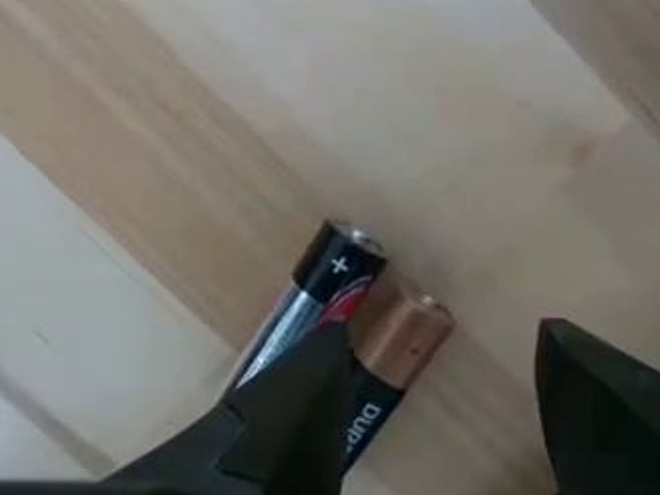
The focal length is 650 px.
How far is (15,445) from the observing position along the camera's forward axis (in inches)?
5.86

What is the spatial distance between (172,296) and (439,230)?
5.6cm

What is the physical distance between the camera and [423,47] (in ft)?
0.38

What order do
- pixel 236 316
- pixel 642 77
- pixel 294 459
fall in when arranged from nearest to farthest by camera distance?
1. pixel 294 459
2. pixel 642 77
3. pixel 236 316

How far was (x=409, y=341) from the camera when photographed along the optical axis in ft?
0.41

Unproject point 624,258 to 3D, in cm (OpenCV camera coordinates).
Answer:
(5.7, 0.2, 12.1)

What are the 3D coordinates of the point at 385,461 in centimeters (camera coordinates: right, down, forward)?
(1.2, 4.6, 13.9)

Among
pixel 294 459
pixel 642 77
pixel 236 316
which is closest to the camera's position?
pixel 294 459

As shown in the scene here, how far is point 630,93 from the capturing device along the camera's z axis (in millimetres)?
113

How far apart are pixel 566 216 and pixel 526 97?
2.4 cm

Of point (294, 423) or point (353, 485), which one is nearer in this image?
point (294, 423)

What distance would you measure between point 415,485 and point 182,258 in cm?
6.9

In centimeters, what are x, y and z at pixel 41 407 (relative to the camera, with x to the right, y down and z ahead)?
(-6.2, 3.5, 14.5)

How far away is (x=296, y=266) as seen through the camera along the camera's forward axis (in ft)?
0.40

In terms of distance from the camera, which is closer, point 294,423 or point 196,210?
point 294,423

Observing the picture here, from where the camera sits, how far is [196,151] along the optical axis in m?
0.13

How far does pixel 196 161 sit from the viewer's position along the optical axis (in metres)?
0.13

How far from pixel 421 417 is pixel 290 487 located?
0.07 meters

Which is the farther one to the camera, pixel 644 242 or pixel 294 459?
pixel 644 242

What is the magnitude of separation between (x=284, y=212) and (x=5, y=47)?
61 millimetres

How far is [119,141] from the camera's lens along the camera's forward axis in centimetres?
12.8

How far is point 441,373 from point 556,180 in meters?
0.04

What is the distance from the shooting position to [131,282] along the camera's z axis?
0.14 m
